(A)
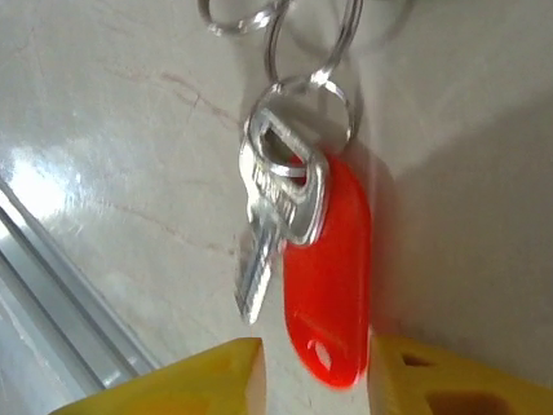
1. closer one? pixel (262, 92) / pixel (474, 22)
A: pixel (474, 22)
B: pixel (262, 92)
A
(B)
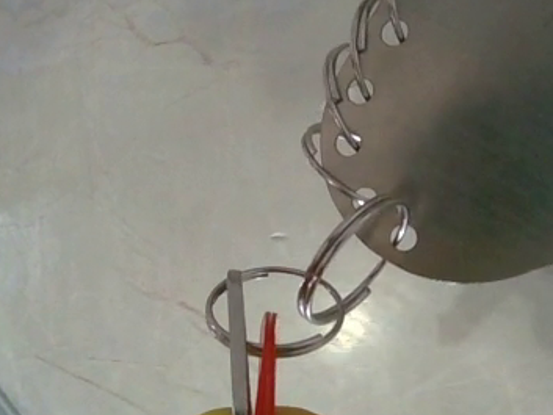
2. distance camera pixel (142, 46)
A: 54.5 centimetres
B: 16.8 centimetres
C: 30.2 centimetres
B
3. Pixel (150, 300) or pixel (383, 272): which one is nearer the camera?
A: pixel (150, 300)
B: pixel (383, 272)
B
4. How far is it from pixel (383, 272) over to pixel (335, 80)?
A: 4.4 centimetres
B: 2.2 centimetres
A
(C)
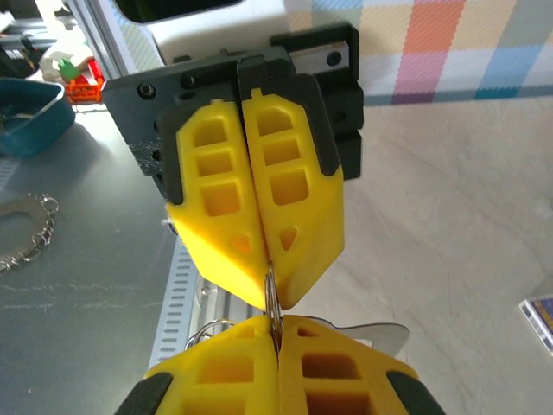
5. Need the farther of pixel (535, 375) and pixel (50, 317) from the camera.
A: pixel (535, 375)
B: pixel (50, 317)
B
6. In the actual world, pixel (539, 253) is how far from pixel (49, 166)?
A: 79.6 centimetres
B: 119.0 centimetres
A
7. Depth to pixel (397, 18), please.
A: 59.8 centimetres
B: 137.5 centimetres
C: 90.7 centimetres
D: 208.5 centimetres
A
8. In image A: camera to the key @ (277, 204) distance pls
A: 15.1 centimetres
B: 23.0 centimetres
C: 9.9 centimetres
C
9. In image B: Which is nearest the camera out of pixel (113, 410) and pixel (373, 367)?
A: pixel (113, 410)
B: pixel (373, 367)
B
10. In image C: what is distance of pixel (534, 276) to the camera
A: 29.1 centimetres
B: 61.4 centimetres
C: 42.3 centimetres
C
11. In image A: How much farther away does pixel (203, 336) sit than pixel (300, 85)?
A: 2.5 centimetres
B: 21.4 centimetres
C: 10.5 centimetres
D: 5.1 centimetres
D
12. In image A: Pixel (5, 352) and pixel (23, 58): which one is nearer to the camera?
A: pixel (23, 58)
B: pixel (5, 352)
A
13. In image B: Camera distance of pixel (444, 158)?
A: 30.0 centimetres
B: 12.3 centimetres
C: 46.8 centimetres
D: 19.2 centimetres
B
